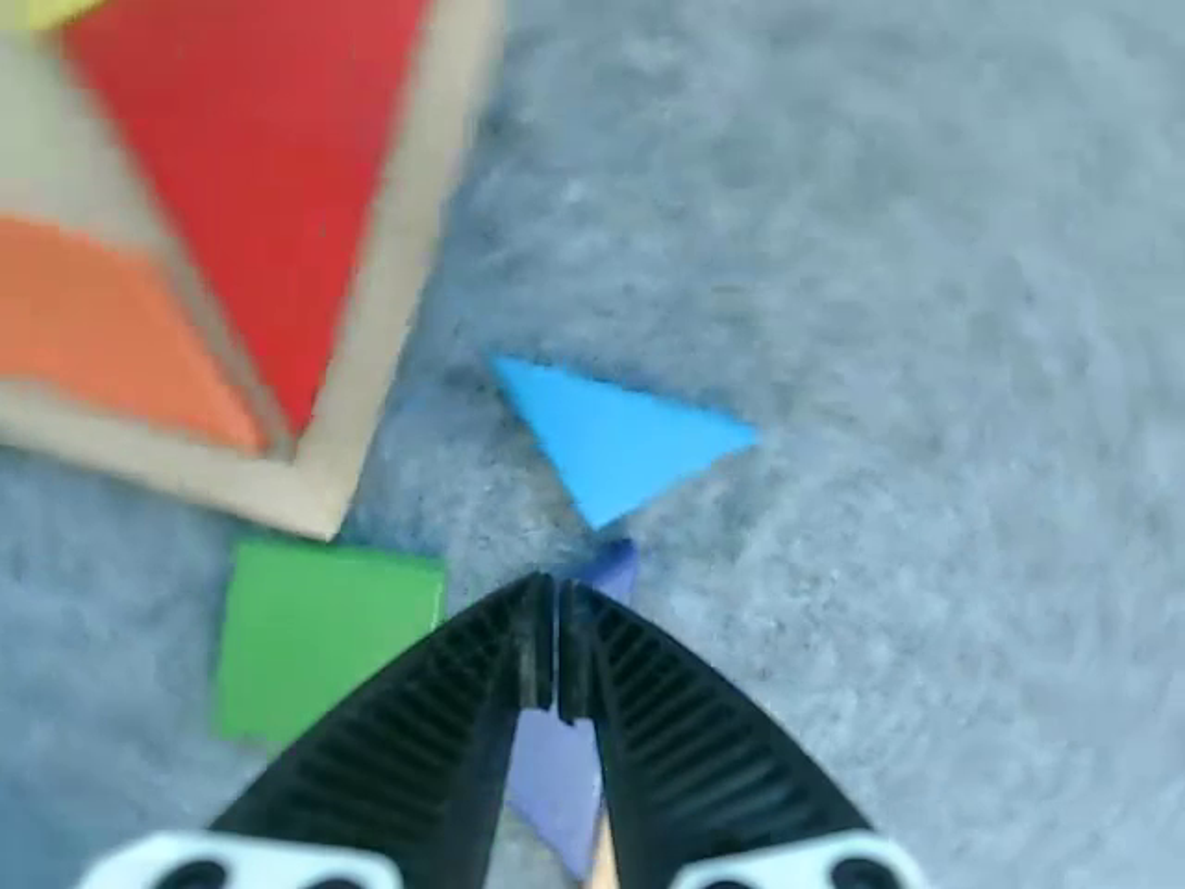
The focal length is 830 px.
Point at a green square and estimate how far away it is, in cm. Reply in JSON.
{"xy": [319, 615], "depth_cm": 14.1}
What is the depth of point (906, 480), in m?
0.158
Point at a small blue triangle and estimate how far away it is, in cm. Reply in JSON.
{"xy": [619, 445], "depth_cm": 14.2}
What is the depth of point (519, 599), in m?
0.118
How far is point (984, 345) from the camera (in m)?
0.155
